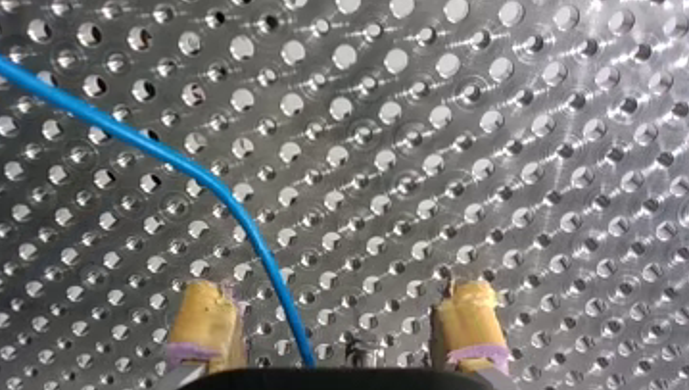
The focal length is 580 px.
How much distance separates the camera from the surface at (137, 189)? 24.8 centimetres
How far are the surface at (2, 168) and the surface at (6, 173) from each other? 0.3 centimetres
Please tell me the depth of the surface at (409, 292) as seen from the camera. 26.4 centimetres
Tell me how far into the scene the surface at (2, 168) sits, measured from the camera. 24.7 centimetres
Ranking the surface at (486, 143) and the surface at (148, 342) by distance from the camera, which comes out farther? The surface at (148, 342)
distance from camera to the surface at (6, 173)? 24.7 centimetres
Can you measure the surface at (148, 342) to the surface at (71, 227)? 6.7 centimetres
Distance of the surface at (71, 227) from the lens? 25.6 centimetres
